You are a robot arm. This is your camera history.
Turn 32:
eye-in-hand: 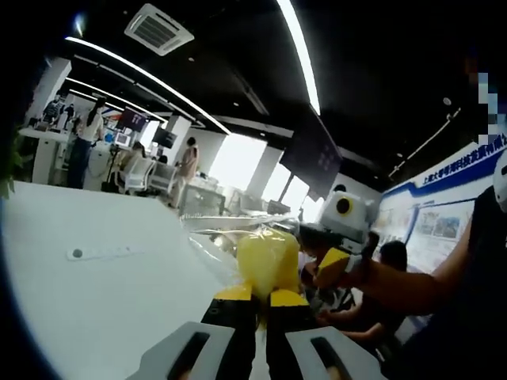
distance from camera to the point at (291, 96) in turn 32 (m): 2.41
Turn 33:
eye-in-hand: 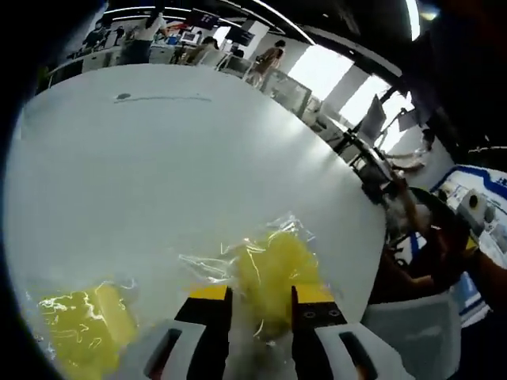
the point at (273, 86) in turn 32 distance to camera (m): 2.30
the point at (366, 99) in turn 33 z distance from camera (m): 2.74
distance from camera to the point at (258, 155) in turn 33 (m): 0.28
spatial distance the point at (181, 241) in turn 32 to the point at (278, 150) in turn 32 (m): 4.23
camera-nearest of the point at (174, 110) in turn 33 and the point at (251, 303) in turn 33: point at (251, 303) in turn 33
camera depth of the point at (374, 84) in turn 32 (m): 1.22
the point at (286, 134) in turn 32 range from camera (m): 3.61
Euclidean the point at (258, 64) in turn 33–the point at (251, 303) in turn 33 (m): 3.37
